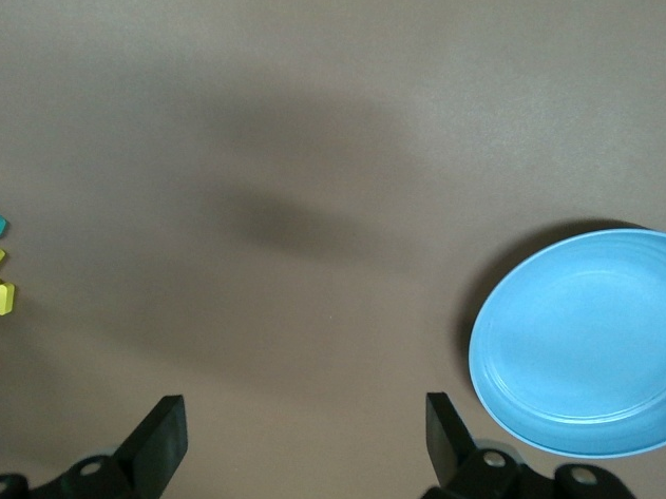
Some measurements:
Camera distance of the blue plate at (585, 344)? 32.6cm
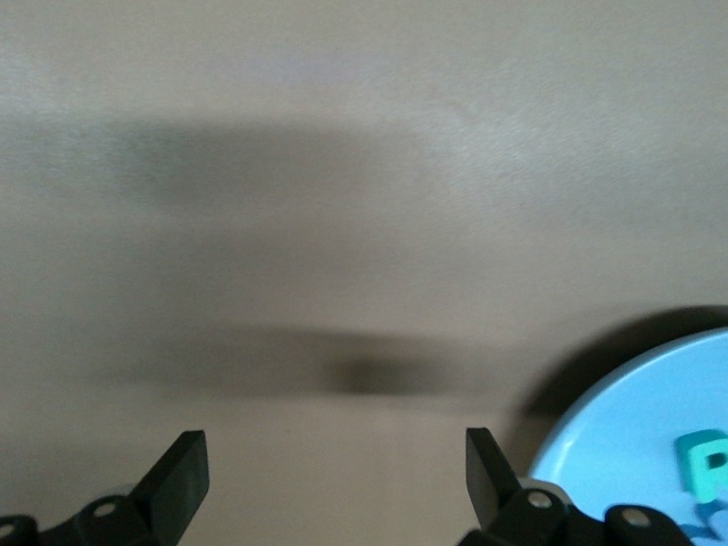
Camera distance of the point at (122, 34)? 16.9cm
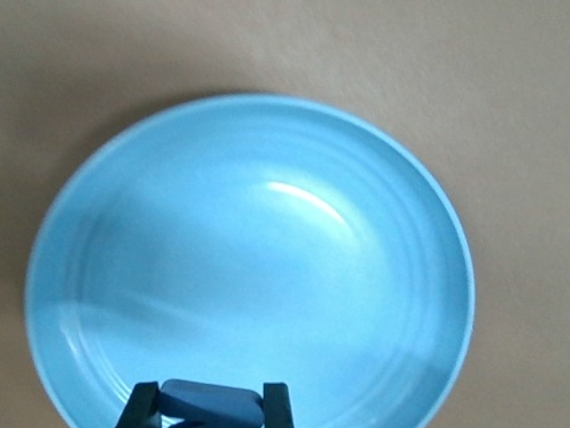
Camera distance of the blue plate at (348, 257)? 24.6cm
